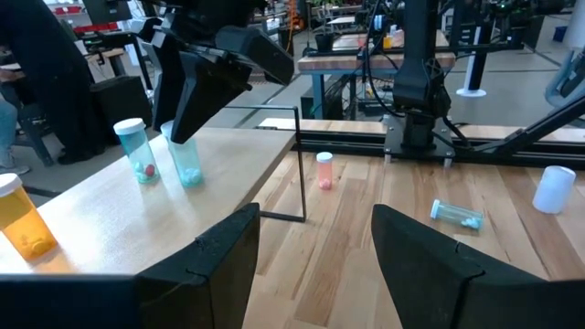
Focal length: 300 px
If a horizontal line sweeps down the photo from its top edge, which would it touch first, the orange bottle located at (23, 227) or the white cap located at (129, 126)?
The white cap
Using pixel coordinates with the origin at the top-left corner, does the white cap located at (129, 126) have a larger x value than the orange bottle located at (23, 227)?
Yes
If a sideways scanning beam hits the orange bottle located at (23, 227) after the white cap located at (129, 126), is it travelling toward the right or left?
Left
